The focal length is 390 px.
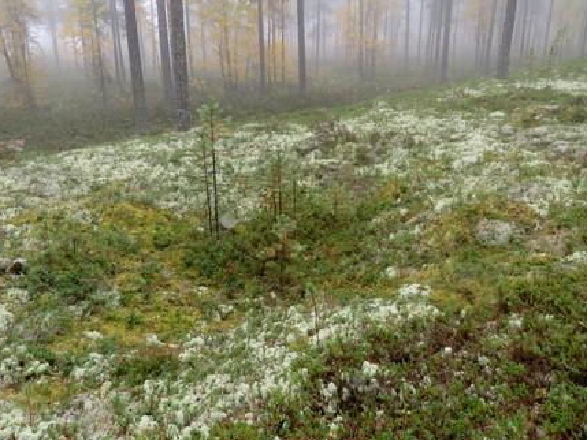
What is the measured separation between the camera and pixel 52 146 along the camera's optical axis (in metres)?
17.9

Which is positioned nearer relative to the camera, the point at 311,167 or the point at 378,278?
the point at 378,278

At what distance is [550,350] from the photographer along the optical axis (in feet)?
14.9

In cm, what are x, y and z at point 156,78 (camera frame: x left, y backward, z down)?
(1232, -3496, -1284)

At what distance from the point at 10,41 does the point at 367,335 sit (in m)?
30.2

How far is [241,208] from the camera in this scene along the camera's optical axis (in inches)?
387

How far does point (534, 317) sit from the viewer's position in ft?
16.6

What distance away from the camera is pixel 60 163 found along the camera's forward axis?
43.3 ft

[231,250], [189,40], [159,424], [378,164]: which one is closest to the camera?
[159,424]

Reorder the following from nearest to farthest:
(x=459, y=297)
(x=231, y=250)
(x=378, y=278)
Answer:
(x=459, y=297)
(x=378, y=278)
(x=231, y=250)

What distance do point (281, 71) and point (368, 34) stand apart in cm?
1052

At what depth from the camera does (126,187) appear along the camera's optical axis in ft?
36.0

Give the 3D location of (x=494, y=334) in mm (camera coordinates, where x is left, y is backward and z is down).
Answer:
(-2536, -5030, 1421)

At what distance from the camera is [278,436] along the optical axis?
4.22 m

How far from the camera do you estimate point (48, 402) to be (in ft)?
15.8

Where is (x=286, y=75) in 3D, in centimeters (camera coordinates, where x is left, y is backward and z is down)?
(52, -2978, -1125)

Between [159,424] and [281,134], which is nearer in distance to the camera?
[159,424]

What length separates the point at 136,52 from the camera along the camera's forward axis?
653 inches

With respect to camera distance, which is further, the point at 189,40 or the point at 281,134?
the point at 189,40

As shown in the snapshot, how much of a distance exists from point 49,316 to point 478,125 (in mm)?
12917

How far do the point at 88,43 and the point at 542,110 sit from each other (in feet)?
104

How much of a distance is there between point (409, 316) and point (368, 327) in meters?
0.62

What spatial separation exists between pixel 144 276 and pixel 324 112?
12.9m
